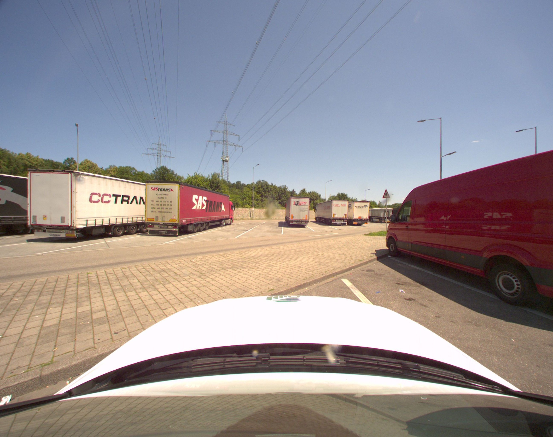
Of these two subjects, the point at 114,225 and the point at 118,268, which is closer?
the point at 118,268

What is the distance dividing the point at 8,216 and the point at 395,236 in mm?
22764

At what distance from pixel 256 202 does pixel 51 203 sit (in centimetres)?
4210

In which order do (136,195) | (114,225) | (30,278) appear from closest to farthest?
(30,278)
(114,225)
(136,195)

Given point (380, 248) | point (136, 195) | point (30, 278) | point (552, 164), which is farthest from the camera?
point (136, 195)

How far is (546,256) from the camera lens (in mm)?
3041

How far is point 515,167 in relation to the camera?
359 cm

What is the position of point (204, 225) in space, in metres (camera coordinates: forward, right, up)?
(19.92, -7.29, -0.76)

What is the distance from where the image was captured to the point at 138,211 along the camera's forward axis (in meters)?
16.5

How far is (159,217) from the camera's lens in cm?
1510

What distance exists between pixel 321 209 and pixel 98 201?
110 ft

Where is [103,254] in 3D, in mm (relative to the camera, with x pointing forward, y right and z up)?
(8723, -7471, -1530)

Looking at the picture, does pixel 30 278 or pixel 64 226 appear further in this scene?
pixel 64 226

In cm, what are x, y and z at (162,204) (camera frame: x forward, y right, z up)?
(1509, -859, 89)

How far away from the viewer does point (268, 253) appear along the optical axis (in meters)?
7.81

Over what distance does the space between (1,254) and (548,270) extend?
1656 centimetres

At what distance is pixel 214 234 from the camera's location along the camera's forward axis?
17.2 m

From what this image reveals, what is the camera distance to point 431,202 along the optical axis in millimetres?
5759

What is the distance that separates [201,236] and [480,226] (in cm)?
1574

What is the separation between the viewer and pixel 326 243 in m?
10.6

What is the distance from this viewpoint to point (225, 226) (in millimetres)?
25296

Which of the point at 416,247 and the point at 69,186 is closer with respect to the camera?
the point at 416,247

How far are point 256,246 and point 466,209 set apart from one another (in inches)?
324
